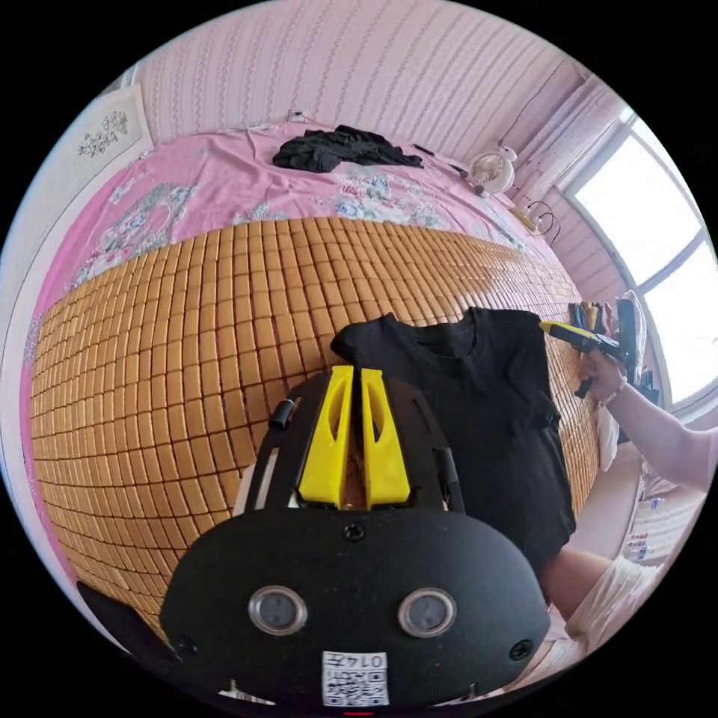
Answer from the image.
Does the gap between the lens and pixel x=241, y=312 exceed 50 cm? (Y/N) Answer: N
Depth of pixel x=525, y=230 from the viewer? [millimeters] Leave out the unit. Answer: 837
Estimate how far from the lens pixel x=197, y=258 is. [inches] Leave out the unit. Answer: 10.0
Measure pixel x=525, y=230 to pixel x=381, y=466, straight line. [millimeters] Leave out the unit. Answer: 1453
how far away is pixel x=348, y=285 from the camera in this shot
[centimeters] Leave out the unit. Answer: 31.0
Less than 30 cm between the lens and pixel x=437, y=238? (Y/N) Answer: N
